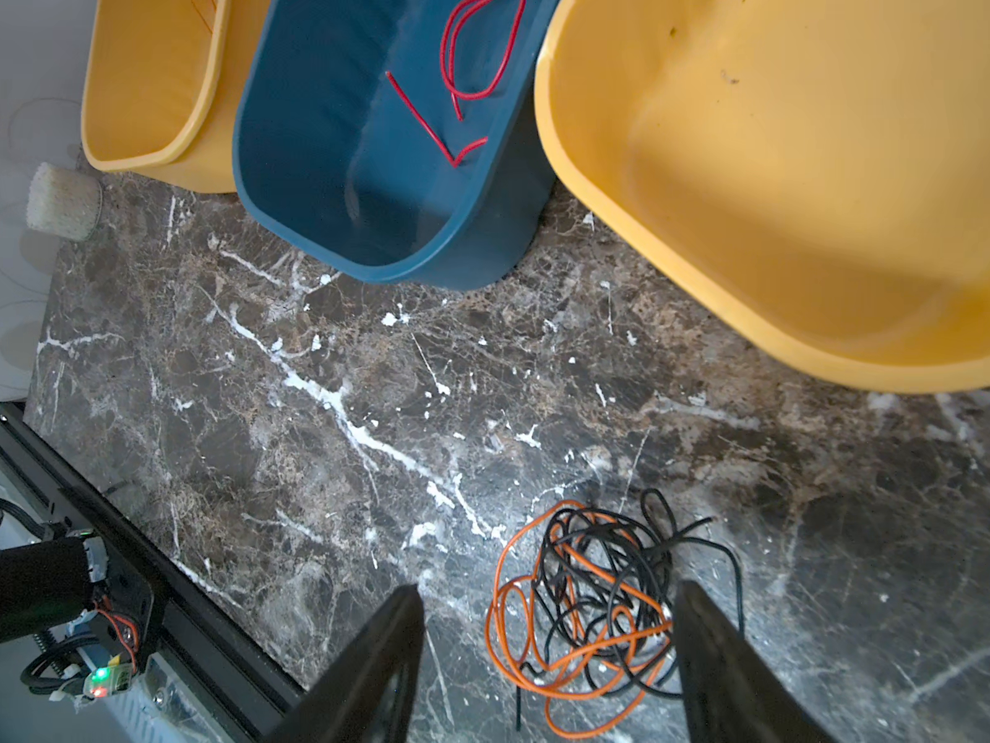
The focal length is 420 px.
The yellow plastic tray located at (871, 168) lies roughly 17.5 cm from the fingertips.
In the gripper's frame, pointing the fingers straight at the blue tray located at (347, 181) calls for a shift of 11.8 cm to the left and 6.9 cm up.
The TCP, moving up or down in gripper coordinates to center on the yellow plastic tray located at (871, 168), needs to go 8.0 cm up.
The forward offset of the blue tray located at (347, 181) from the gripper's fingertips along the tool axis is 21.3 cm.
